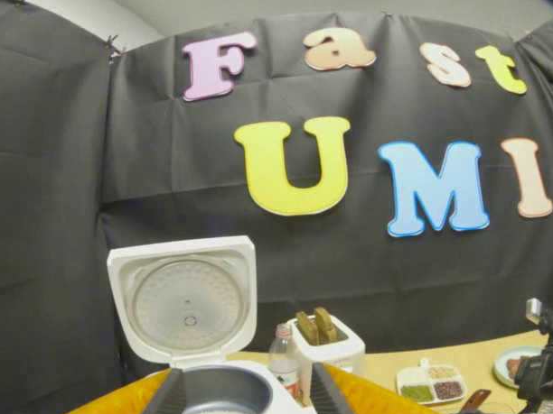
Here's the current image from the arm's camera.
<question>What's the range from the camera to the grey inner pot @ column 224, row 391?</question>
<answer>46.4 centimetres</answer>
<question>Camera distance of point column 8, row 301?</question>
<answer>47.5 centimetres</answer>
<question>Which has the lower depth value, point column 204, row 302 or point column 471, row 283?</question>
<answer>point column 204, row 302</answer>
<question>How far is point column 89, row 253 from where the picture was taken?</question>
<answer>82.4 centimetres</answer>
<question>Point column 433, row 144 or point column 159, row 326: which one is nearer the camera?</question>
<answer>point column 159, row 326</answer>
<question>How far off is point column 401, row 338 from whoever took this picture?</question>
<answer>79.4 centimetres</answer>
